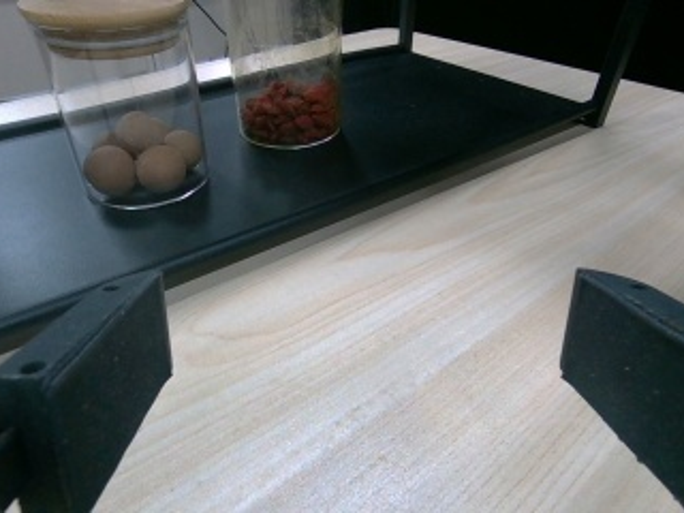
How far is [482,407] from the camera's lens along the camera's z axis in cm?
14.8

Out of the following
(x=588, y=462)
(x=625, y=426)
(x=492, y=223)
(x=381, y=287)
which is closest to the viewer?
(x=625, y=426)

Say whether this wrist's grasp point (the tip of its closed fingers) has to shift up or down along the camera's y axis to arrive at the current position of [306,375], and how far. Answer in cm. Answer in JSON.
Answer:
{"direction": "down", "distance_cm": 3.3}

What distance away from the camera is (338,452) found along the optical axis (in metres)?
0.135

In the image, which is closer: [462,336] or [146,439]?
[146,439]

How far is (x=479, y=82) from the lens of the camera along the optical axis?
37.6 centimetres

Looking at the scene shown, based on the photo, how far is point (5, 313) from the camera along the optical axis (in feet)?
0.546

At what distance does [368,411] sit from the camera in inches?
5.76

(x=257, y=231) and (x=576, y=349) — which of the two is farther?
(x=257, y=231)

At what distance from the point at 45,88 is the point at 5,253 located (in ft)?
4.884

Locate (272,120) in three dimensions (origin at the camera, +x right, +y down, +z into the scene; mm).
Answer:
(-40, -79, 268)

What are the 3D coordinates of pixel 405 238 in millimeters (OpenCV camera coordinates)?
(30, -9, 221)

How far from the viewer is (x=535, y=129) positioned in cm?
29.1

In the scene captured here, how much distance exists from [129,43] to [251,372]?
5.41 inches

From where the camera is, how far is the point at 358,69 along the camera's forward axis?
0.399 meters

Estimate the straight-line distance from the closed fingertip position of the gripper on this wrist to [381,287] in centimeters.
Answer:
8.0

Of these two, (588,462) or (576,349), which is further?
(588,462)

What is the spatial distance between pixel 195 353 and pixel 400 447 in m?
0.078

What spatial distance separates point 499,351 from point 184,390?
109 mm

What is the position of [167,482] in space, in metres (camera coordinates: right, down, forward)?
(-0.049, 0.063, 0.127)

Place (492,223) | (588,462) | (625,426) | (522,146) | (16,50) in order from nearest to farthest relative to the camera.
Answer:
(625,426)
(588,462)
(492,223)
(522,146)
(16,50)

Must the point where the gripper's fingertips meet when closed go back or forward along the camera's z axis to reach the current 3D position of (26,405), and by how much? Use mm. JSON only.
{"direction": "back", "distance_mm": 58}

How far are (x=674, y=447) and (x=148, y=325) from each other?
85mm

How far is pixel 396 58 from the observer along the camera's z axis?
0.427m

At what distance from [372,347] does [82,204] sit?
162mm

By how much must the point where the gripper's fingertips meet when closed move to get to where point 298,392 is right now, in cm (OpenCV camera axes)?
(-2.1, 3.7, 3.8)

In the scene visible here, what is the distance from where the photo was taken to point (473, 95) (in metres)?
0.352
